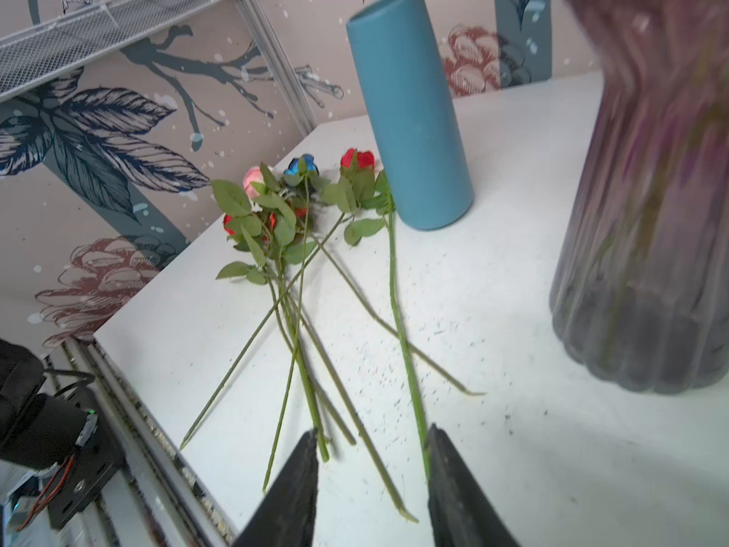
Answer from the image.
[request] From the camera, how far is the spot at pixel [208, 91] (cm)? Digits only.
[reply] 72.5
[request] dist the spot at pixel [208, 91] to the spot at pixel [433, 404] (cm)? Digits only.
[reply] 80.8
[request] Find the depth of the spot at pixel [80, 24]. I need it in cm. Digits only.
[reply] 53.2
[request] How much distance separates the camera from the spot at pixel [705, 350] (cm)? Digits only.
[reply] 15.4
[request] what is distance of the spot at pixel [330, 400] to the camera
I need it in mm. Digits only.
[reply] 286
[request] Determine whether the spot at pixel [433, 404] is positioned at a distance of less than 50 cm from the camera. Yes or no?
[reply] yes
